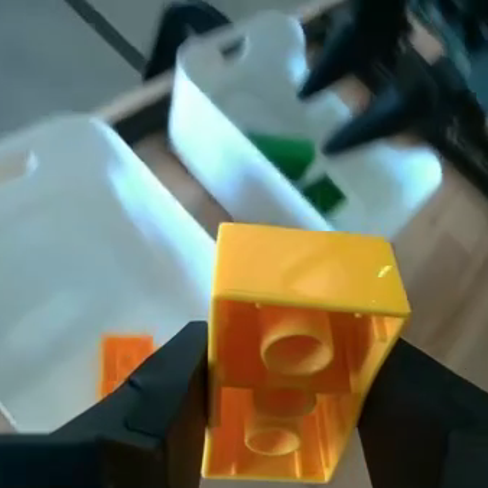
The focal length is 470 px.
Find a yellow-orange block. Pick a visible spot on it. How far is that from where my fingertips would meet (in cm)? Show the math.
Where the fingertips would meet: pixel (280, 346), depth ≈ 11.0 cm
Yellow-orange block: pixel (309, 298), depth ≈ 7.2 cm
Forward = object depth − fingertip depth = 7.2 − 11.0 = -3.8 cm
Right of the fingertips ≈ 0.1 cm
Down from the fingertips ≈ -1.4 cm
Total distance = √(forward² + right² + down²) = √((-3.8)² + 0.1² + (-1.4)²) = 4.1 cm
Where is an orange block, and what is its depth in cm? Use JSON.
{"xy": [126, 351], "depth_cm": 27.7}
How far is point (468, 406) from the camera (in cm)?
6.8
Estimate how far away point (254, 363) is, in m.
0.083
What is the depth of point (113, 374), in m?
0.271
